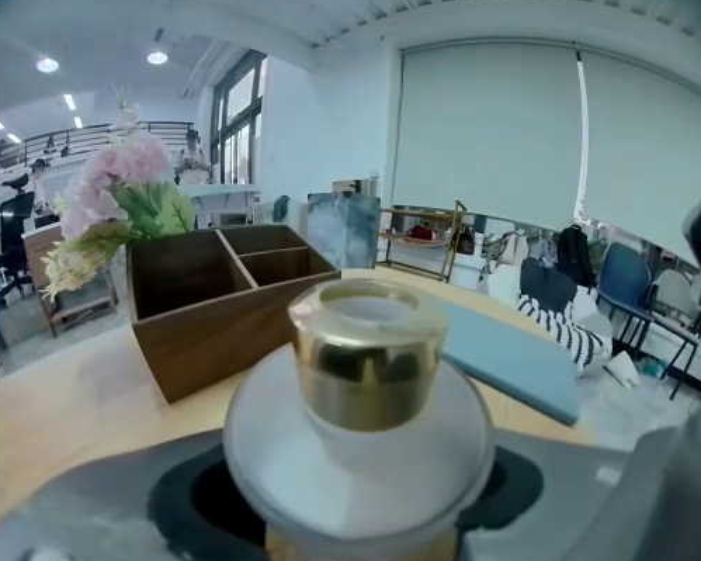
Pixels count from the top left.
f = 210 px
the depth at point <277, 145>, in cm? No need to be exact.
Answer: 261 cm.
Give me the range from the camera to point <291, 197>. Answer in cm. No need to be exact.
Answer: 263 cm.
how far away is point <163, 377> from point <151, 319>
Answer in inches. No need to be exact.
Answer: 2 in.
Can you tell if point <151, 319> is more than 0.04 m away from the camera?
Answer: Yes.
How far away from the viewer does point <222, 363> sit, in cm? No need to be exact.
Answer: 15 cm.
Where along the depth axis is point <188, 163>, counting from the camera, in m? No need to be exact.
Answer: 2.29 m.
